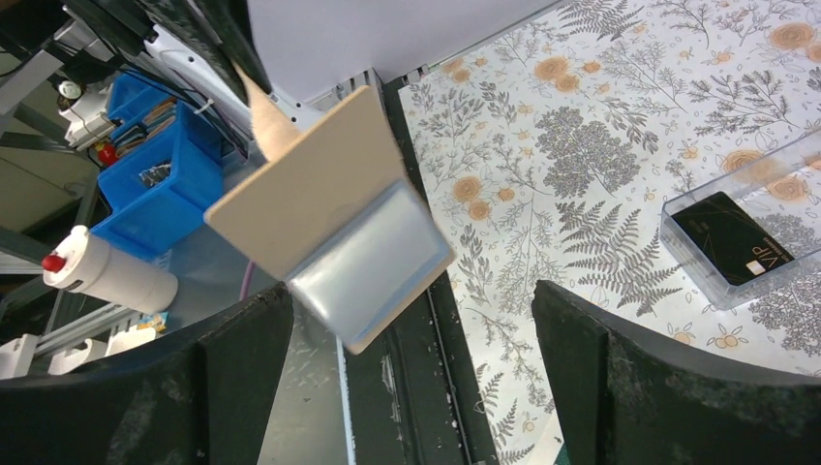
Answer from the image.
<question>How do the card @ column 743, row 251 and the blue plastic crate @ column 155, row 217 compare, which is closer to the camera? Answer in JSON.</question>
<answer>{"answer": "card"}</answer>
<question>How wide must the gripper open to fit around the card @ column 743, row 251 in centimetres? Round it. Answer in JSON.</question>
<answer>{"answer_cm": 5}</answer>
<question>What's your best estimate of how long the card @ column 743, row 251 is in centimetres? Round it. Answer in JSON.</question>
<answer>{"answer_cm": 8}</answer>
